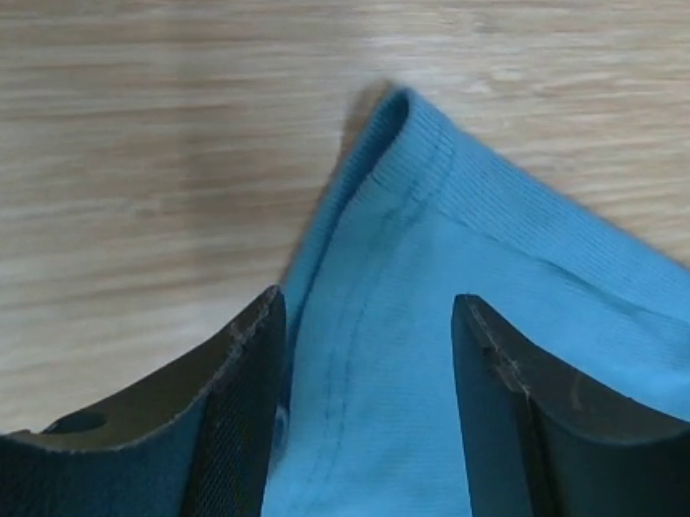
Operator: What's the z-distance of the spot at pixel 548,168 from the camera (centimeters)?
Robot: Roughly 17.8 cm.
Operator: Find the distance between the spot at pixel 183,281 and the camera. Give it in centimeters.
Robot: The spot at pixel 183,281 sits about 15.9 cm away.
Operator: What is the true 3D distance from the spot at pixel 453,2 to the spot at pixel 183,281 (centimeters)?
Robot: roughly 9.6 cm
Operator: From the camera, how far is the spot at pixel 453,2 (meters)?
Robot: Somewhere near 0.151 m.
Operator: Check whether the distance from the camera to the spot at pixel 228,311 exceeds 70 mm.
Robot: Yes.
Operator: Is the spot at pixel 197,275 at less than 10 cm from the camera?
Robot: No.
